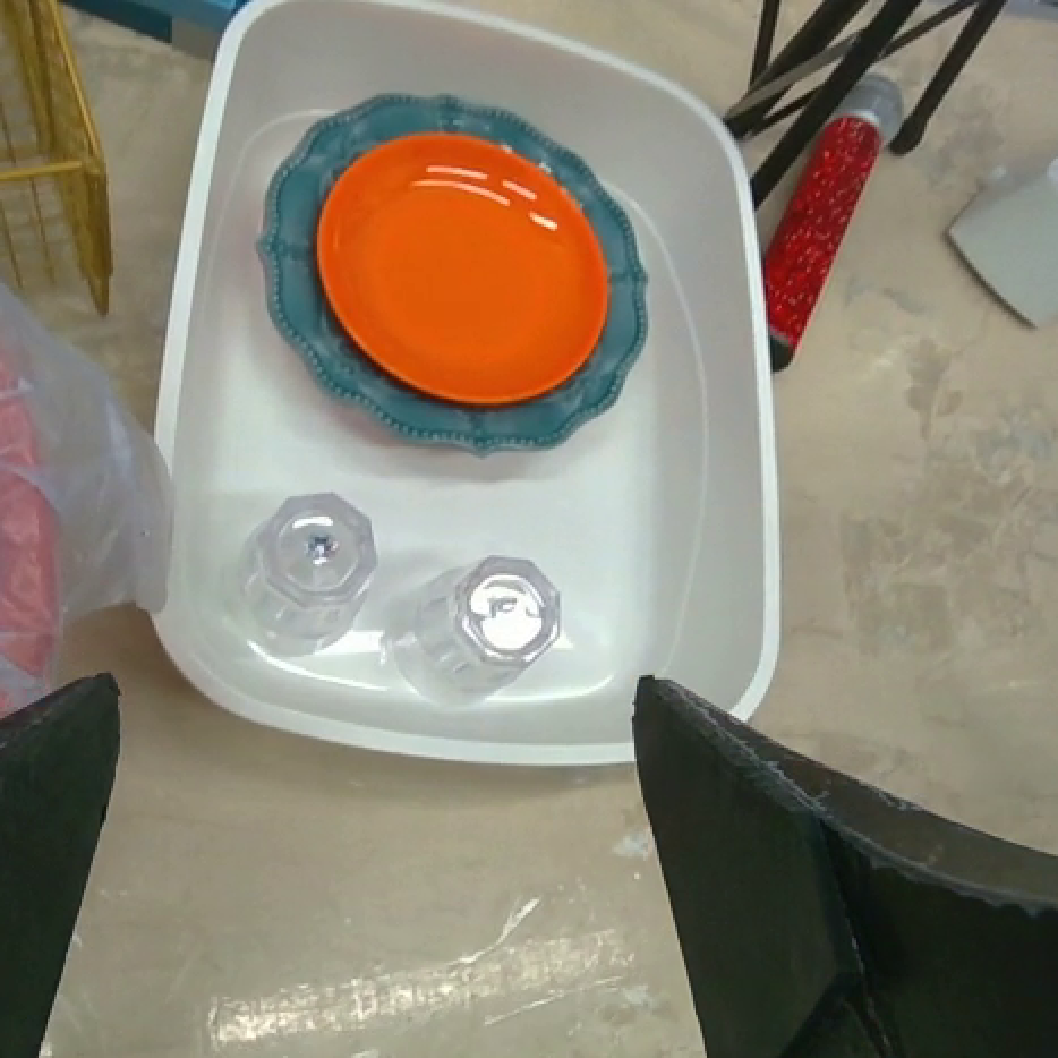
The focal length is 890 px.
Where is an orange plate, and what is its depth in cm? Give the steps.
Position in the image: (461, 261)
Opposite edges: (356, 162), (569, 375)
Size in pixels = sqrt((569 - 356)**2 + (375 - 162)**2) = 301 px
Physical size ~ 15.0 cm
Depth = focal length * physical size / size in pixels = 890 * 15.0 / 301 = 44.4 cm
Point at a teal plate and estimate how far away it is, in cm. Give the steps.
Position in the image: (535, 424)
Opposite edges: (278, 169), (625, 375)
Size in pixels = sqrt((625 - 278)**2 + (375 - 169)**2) = 404 px
Physical size ~ 19.9 cm
Depth = focal length * physical size / size in pixels = 890 * 19.9 / 404 = 43.8 cm
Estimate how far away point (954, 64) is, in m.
0.534
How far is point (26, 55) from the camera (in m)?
0.418
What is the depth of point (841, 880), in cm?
7.8
